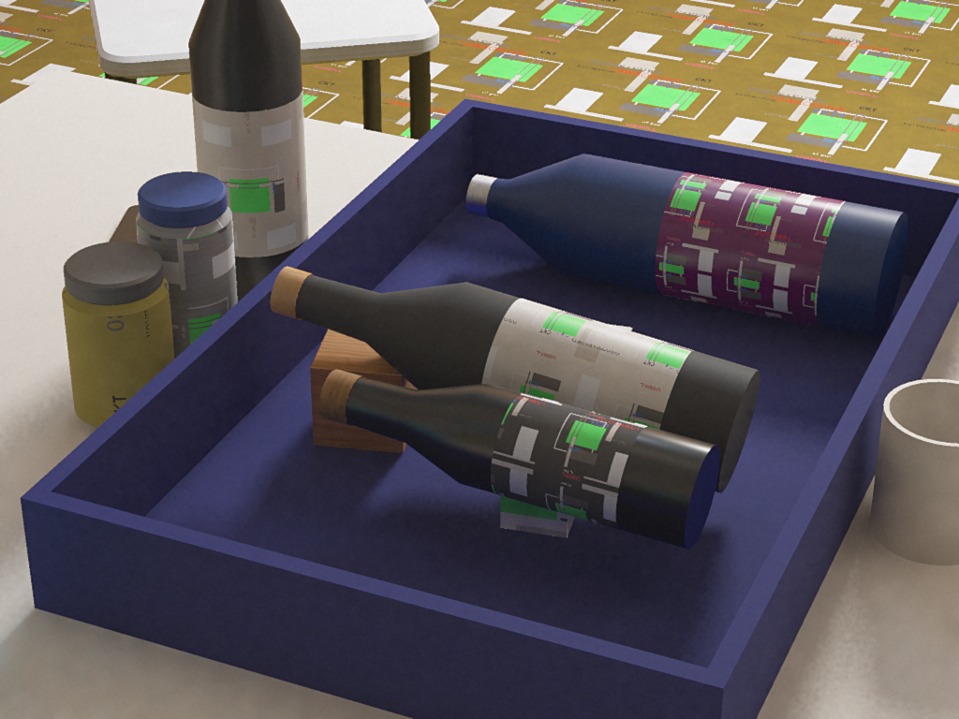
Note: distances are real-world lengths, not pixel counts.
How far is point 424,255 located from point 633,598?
438mm

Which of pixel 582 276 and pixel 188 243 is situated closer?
pixel 188 243

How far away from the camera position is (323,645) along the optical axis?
1.080 m

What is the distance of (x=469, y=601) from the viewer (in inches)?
45.73

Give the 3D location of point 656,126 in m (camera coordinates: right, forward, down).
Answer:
(0.304, 3.531, -0.399)

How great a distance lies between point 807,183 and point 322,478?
1.492 ft

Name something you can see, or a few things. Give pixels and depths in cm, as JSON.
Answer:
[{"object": "jar", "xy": [114, 325], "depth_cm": 127.1}]

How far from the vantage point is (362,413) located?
3.918ft

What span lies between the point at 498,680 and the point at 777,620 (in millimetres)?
153

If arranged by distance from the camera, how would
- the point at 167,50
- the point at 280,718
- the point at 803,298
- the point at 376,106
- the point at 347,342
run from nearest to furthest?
the point at 280,718 → the point at 347,342 → the point at 803,298 → the point at 167,50 → the point at 376,106

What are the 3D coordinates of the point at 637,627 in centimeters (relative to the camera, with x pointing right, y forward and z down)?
(8.7, 114.2, 14.9)

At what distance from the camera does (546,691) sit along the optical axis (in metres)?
1.032

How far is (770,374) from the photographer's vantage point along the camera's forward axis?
1.379m

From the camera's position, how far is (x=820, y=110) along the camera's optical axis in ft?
11.786

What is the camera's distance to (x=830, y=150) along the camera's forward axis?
3.451 m

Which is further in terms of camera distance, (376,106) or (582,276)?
(376,106)

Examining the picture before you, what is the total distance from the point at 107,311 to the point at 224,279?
94 mm

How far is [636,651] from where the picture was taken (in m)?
1.009
